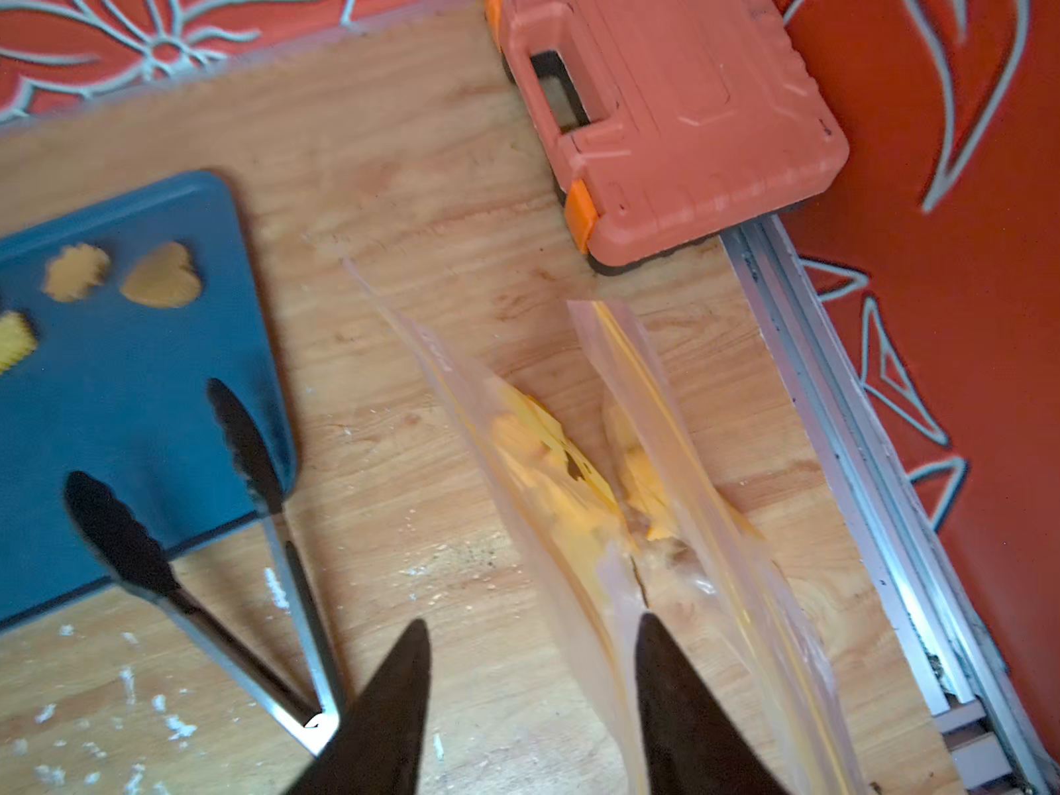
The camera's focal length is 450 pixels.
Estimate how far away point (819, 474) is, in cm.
30.8
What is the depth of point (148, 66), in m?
0.40
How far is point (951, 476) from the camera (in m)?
0.30
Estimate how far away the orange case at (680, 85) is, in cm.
33.9
